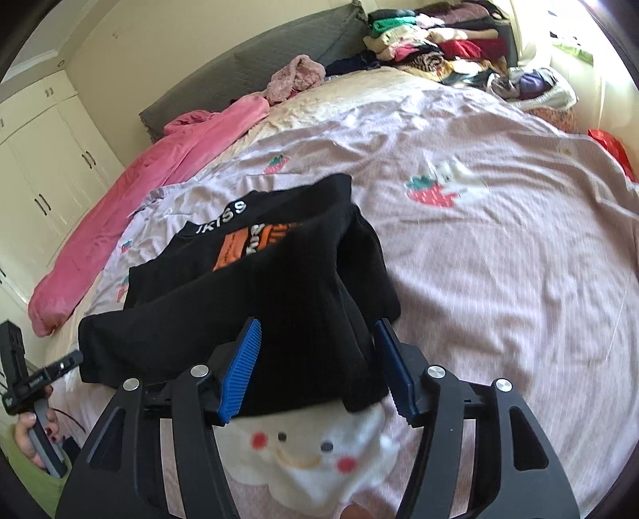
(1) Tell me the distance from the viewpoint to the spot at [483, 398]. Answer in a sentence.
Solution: It's roughly 6.0 centimeters from the lens.
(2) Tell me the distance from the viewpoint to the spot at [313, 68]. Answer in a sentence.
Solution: It's roughly 122.9 centimeters from the lens.
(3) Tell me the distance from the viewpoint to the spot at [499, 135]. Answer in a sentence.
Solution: It's roughly 24.5 centimeters from the lens.
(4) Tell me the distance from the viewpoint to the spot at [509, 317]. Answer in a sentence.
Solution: It's roughly 11.8 centimeters from the lens.
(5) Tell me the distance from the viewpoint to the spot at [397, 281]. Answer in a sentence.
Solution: It's roughly 16.7 centimeters from the lens.
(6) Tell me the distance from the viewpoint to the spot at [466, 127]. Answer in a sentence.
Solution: It's roughly 27.1 centimeters from the lens.
